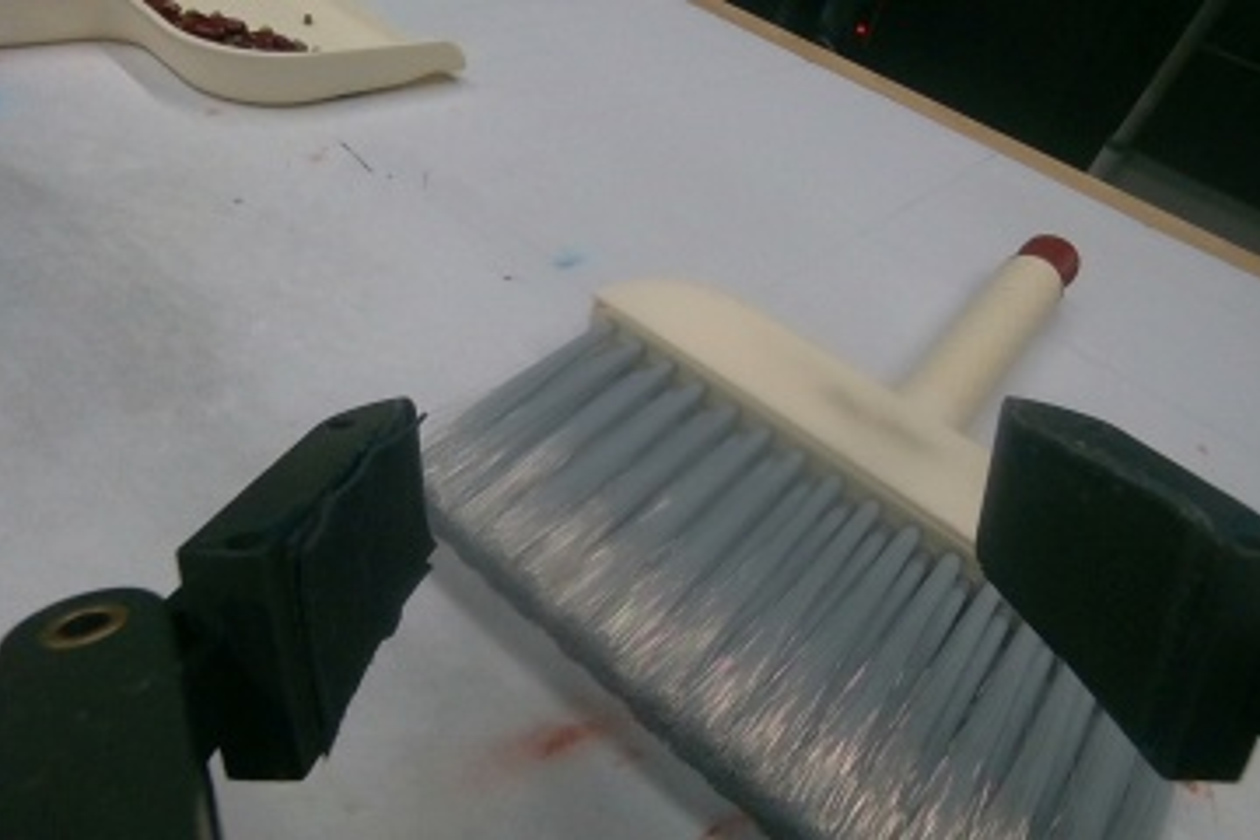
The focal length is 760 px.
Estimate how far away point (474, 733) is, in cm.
13.3
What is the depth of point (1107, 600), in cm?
7.6
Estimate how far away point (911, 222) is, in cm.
31.3
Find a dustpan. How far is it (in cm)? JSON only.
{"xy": [362, 57], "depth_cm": 28.1}
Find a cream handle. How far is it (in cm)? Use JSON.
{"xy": [971, 358], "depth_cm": 21.4}
